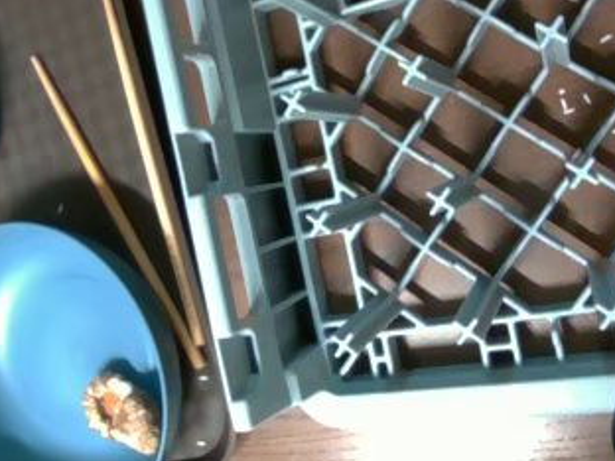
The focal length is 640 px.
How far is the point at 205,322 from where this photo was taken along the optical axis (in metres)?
0.405

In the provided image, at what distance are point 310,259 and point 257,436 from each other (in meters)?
0.127

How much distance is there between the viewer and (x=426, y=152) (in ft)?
1.118

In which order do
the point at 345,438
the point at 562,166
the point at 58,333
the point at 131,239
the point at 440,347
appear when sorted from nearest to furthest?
the point at 562,166, the point at 440,347, the point at 345,438, the point at 131,239, the point at 58,333

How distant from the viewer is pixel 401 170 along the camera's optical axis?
0.348 meters

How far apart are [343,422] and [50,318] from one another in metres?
0.230

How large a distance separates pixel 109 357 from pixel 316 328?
16.1 cm

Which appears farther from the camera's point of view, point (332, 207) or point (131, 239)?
point (131, 239)

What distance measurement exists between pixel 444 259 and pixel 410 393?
72 millimetres

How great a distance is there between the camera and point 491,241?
1.110 feet

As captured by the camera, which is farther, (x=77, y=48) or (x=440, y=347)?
(x=77, y=48)

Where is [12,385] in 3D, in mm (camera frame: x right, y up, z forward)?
(-215, -113, 470)

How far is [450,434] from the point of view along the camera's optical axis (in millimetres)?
363

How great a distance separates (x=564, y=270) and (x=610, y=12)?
127mm

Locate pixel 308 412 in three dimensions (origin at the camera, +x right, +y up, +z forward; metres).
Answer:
(0.000, -0.100, 0.358)

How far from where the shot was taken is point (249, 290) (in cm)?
32.2

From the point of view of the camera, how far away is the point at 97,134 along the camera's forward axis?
421mm

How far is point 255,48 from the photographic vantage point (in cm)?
35.1

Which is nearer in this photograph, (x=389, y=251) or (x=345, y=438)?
(x=389, y=251)

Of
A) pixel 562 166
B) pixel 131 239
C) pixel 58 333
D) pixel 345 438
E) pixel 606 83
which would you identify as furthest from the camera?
pixel 58 333

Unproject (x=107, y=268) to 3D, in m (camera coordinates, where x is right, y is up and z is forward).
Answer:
(-0.123, -0.023, 0.393)

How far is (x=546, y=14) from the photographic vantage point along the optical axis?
0.310 m

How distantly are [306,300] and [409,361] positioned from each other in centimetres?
6.6
